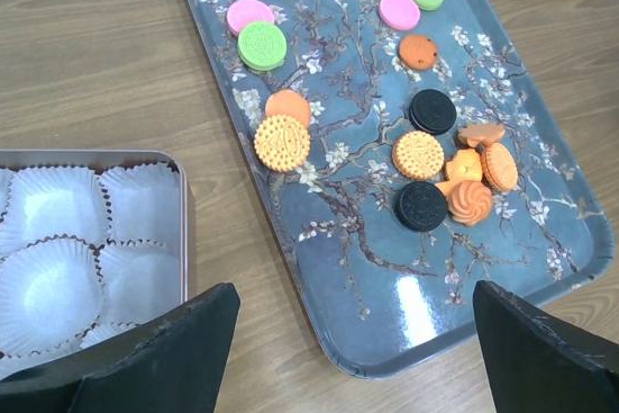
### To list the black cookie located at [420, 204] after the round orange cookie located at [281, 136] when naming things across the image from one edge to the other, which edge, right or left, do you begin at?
left

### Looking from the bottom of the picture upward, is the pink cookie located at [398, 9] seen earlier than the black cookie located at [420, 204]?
no

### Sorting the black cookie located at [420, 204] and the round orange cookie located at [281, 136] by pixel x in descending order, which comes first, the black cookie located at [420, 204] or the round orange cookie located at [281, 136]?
the black cookie

